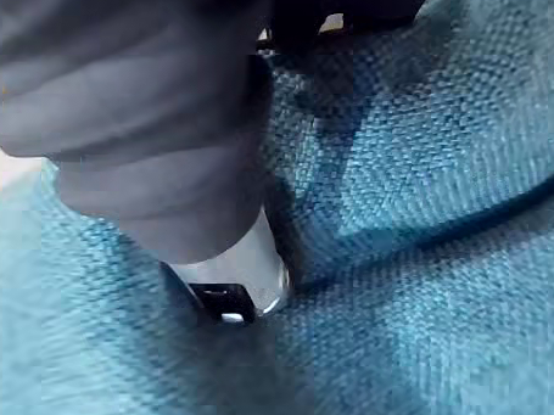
The depth of the point at <34, 403> is 0.072 m.
The point at <393, 26> appears at a camera distance of 0.084 m.
The estimated depth of the point at <264, 363> from the camera is 0.087 m.
From the viewpoint of this photo, the point at <387, 267> is 0.101 m away.
The point at <34, 403> lies at a distance from the point at <393, 26> of about 0.112 m.
Along the camera's viewing axis, the point at <546, 145> is 0.096 m out.
